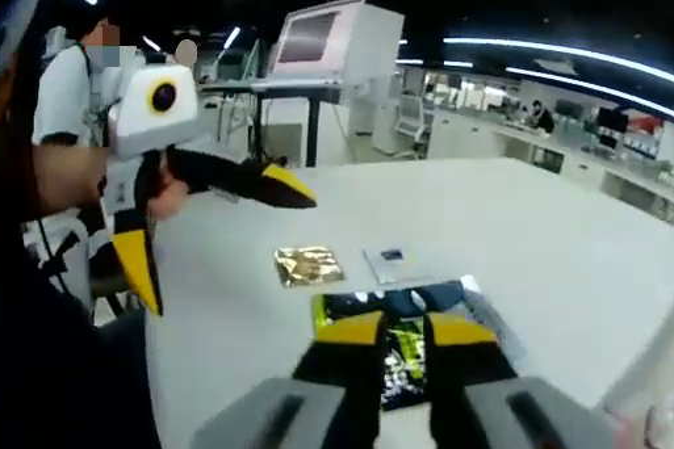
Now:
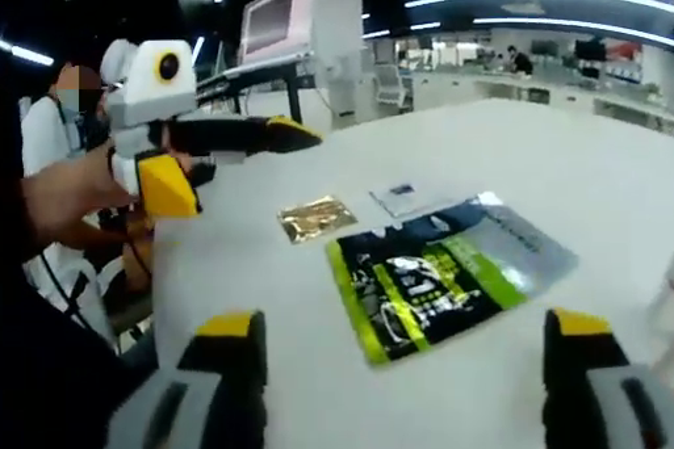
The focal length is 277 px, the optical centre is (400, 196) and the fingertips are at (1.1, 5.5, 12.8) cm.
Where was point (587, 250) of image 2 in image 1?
[544, 353]
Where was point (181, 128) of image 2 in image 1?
[180, 156]
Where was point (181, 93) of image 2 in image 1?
[179, 123]
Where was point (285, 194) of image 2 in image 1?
[284, 233]
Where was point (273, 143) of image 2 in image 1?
[267, 194]
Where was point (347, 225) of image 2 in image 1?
[335, 281]
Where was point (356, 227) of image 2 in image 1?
[343, 286]
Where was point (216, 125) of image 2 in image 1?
[214, 161]
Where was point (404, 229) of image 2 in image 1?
[384, 298]
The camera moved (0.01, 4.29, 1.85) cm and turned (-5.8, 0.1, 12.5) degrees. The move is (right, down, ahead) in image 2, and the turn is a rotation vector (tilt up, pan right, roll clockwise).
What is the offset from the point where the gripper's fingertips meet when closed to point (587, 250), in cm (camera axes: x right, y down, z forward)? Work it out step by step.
In image 1: (544, 353)
Lens distortion: too large to triangulate
Depth by eye ~ 18.3 cm
Right of the camera ~ 15.1 cm
Down from the camera ~ 4.3 cm
From the fingertips = (right, down, depth) - fingertips = (15.1, 4.3, 18.3) - (1.1, 5.5, 12.8) = (14.0, -1.2, 5.5) cm
Between the fingers? no
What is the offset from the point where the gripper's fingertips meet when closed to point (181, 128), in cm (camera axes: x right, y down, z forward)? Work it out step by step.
In image 1: (180, 156)
Lens distortion: too large to triangulate
Depth by eye ~ 17.2 cm
Right of the camera ~ -18.2 cm
Down from the camera ~ -5.7 cm
From the fingertips = (right, down, depth) - fingertips = (-18.2, -5.7, 17.2) - (1.1, 5.5, 12.8) = (-19.3, -11.2, 4.4) cm
Between the fingers? no
